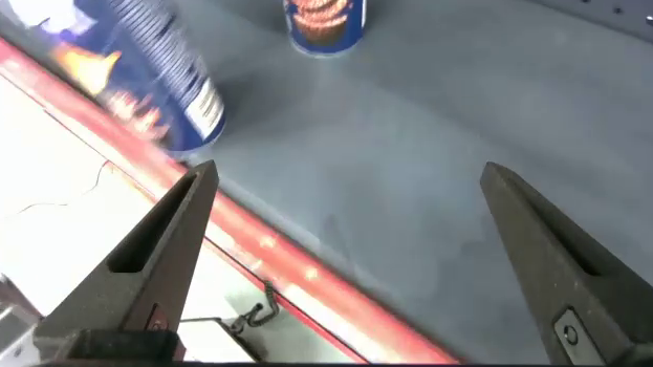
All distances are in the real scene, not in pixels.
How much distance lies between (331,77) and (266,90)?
53 mm

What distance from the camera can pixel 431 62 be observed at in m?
0.278

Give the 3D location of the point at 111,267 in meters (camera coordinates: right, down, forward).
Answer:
(-0.046, 0.018, 0.073)

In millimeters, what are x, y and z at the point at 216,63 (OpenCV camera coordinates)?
(-94, -102, 291)

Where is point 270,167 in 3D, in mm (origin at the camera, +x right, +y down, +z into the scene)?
(-39, -11, 241)

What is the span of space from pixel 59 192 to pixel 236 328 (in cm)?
90.2

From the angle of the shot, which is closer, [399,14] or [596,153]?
[596,153]

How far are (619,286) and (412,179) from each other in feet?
0.531

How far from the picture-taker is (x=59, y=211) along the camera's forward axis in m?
1.272

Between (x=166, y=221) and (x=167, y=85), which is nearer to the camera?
(x=166, y=221)

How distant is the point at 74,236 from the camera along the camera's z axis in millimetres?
1228

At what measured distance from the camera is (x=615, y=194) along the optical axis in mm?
222

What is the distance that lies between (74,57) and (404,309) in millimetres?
208

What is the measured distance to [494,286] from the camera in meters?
0.198

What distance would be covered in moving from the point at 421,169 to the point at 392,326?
10.3 centimetres

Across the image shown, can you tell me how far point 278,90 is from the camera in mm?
273

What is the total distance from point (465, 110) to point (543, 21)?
0.124 m

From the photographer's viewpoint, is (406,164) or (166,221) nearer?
(166,221)

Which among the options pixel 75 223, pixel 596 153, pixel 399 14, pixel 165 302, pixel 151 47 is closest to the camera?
pixel 165 302

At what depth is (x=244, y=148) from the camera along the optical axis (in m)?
0.249

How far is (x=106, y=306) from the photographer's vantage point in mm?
64

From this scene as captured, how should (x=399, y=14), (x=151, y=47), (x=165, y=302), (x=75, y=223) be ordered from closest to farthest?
(x=165, y=302)
(x=151, y=47)
(x=399, y=14)
(x=75, y=223)

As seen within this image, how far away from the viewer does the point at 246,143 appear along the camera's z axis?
0.823 ft
